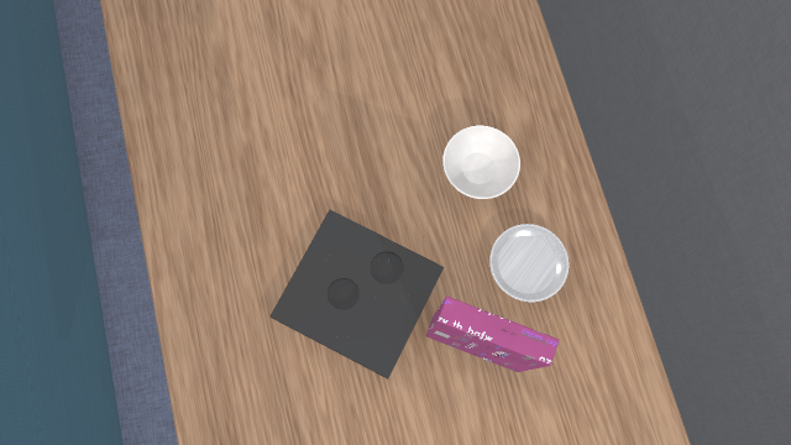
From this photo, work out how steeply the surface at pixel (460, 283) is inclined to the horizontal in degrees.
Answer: 0°.
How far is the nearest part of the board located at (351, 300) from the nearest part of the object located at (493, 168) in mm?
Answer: 80 millimetres.
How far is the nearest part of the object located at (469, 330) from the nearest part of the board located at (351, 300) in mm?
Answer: 13 millimetres.
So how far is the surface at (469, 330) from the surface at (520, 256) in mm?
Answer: 188 millimetres.
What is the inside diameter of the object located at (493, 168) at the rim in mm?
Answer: 81 millimetres.
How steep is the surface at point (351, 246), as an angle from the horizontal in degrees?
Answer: 0°.
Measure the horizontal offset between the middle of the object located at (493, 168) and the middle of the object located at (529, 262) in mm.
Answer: 121 millimetres.
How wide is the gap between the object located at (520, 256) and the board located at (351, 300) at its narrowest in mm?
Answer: 49 millimetres.
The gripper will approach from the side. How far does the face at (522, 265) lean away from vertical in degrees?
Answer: 90°.
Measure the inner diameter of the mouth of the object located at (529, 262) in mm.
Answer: 81 millimetres.
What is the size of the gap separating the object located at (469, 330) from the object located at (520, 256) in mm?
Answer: 47 millimetres.
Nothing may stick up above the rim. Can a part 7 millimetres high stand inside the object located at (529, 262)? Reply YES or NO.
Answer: YES.
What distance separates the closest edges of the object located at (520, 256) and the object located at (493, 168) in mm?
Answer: 37 millimetres.
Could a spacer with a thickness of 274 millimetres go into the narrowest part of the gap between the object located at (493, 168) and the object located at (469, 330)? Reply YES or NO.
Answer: NO.
